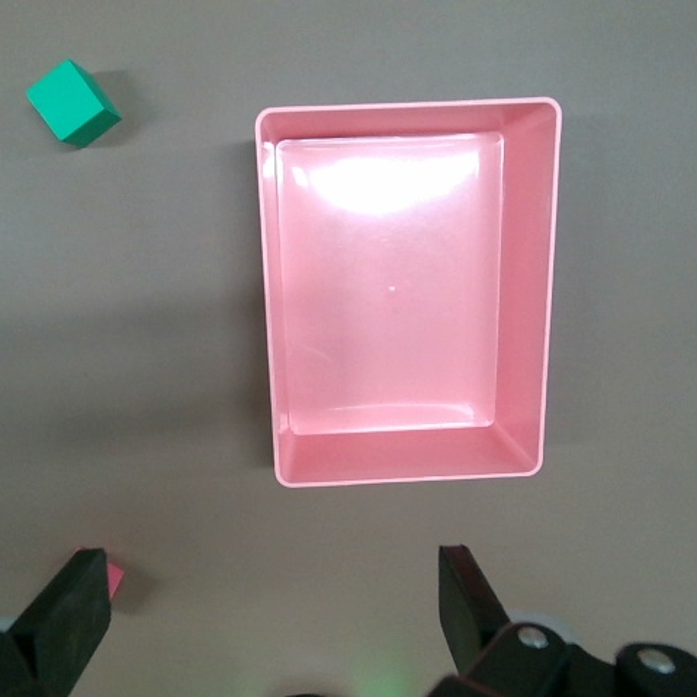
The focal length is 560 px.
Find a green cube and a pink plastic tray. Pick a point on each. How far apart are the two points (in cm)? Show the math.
Green cube: at (67, 95), depth ~ 47.5 cm
Pink plastic tray: at (410, 214), depth ~ 54.9 cm
Offset across the image ~ 31.6 cm
Depth offset = 54.9 - 47.5 = 7.4 cm
Straight-line distance = sqrt(offset across the image**2 + depth offset**2) = sqrt(31.6**2 + 7.4**2) = 32.5 cm
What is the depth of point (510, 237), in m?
0.54
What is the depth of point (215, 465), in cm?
61.2
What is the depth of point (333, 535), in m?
0.63
